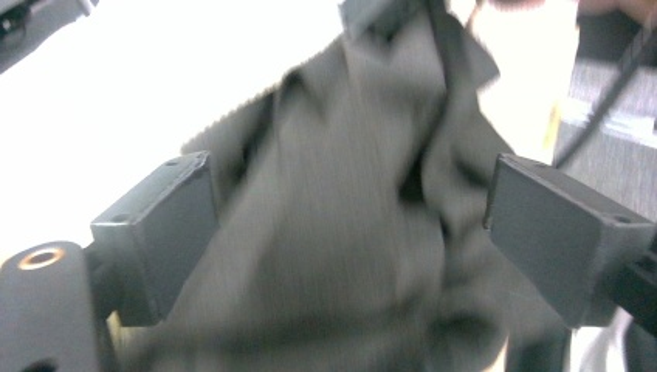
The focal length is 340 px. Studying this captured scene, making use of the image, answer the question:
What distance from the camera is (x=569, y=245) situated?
0.069 m

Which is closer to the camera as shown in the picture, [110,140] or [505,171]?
[505,171]

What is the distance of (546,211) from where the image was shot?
75 millimetres

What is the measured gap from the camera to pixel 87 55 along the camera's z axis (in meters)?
0.382

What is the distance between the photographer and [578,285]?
6.7cm

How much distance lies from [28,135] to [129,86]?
10.0 centimetres

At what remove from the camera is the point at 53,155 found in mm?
301

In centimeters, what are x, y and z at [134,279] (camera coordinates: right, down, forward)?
(-3.8, 1.8, 6.5)

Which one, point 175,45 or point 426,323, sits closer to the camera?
point 426,323

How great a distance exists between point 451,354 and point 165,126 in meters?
0.296

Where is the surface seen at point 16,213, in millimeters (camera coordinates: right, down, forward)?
(-252, 22, 270)

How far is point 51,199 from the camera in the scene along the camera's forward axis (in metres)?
0.275

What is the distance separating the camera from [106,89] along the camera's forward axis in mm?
347

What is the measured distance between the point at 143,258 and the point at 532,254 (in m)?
0.086

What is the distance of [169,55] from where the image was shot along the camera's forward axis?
372 millimetres

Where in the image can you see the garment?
(349, 233)

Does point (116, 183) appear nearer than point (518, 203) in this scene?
No

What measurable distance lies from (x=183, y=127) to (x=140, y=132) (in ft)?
0.134
